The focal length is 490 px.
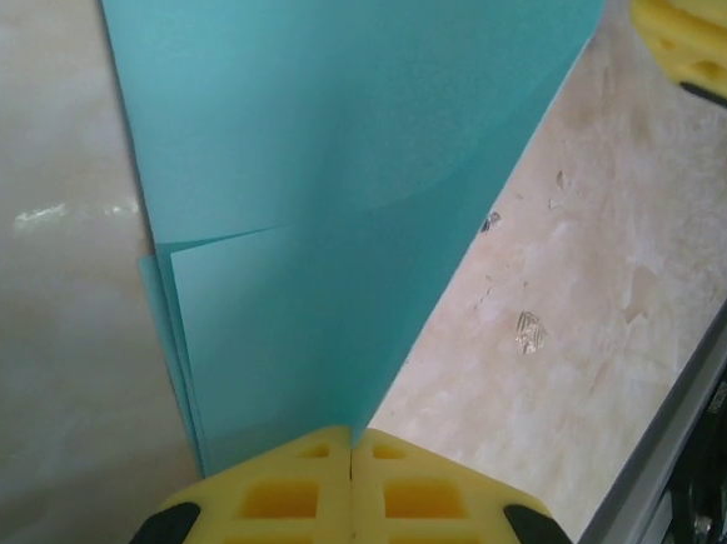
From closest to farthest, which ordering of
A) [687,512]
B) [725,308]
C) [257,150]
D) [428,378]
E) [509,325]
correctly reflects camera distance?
[257,150]
[428,378]
[509,325]
[687,512]
[725,308]

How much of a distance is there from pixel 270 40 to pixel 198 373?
0.200ft

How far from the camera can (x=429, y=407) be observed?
0.131 metres

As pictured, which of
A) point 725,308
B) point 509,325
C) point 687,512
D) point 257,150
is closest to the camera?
point 257,150

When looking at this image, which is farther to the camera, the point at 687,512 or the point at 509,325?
the point at 687,512

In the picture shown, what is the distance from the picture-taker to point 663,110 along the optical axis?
0.836 feet

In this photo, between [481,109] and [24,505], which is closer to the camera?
[24,505]

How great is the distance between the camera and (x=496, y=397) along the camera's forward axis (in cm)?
15.4

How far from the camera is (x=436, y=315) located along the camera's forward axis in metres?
0.131

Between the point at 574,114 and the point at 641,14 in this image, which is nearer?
the point at 641,14

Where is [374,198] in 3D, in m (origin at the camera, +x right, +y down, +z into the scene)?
(0.002, -0.017, 0.112)

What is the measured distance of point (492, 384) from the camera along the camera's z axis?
152 mm

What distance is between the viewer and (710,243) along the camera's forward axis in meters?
0.333

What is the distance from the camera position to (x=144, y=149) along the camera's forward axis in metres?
0.076

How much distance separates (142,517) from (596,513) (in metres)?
0.209

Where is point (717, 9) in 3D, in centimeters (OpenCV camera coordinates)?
(7.0, -5.2, 9.9)

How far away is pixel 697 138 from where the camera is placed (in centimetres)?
30.1

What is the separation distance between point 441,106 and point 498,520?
0.097 metres

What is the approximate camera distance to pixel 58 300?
69 mm

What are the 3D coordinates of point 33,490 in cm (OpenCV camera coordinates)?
(-4.7, 3.1, 6.8)

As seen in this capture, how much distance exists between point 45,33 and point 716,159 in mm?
391

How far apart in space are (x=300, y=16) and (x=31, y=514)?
0.094 meters
